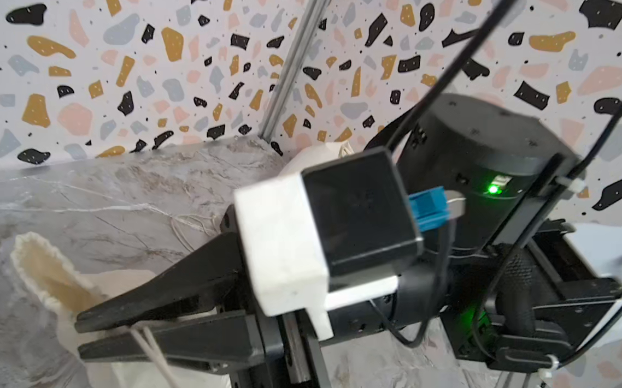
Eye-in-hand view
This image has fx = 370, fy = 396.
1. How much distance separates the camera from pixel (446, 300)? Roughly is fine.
22 centimeters
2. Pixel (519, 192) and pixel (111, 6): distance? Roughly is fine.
58 centimeters
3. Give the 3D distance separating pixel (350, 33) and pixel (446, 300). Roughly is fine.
73 centimeters
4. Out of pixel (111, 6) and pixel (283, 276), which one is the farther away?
pixel (111, 6)
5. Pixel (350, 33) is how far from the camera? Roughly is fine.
85 centimeters
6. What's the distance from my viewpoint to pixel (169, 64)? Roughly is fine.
66 centimeters
